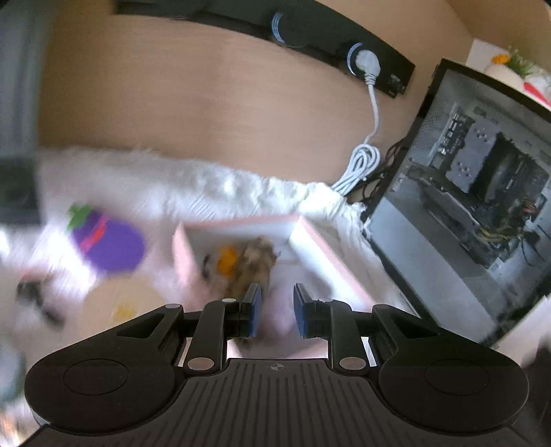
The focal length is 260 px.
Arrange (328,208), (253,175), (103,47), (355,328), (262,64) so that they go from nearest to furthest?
(355,328), (103,47), (262,64), (253,175), (328,208)

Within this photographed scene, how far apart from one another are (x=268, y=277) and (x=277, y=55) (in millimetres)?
305

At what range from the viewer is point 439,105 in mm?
337

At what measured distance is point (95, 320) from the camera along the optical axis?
0.701ft

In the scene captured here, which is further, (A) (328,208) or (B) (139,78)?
(A) (328,208)

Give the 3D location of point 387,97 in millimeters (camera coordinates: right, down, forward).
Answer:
(208, -245, 406)

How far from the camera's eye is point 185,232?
27.8 centimetres

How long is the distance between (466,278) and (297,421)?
41.5 cm

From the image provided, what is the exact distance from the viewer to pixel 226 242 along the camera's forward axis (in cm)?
34.6

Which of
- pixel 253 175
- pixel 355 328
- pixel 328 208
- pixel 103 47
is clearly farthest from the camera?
pixel 328 208

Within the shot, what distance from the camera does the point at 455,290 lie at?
34.0 cm

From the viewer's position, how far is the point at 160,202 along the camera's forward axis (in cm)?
30.9

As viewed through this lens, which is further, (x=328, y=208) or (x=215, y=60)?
(x=328, y=208)

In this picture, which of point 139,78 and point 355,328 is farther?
point 139,78

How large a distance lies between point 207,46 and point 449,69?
1.249 feet

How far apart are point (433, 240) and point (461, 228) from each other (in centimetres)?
5.6

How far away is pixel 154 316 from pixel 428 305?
43.8 centimetres

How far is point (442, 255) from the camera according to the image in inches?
14.37

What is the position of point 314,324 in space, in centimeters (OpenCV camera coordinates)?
(1.5, 3.9, 9.9)

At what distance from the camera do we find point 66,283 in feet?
0.739

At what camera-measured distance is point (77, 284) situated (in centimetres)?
23.2

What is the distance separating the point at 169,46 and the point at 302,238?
0.344 m

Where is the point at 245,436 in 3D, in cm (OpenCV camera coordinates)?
(-0.6, 4.0, 3.7)
